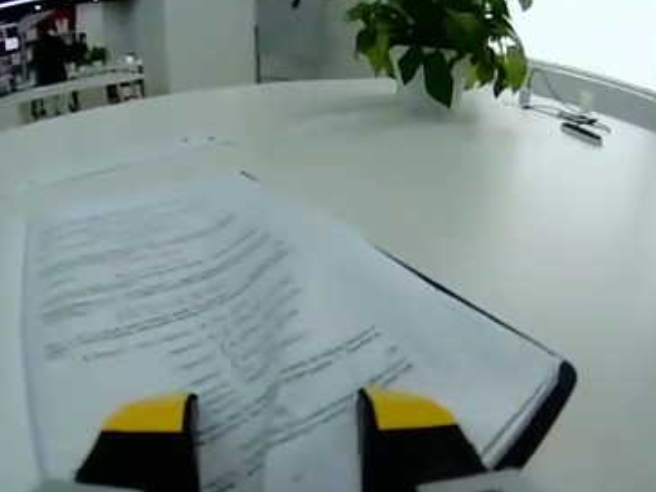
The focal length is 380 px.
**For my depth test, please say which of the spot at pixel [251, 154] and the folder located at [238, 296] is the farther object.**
The spot at pixel [251, 154].

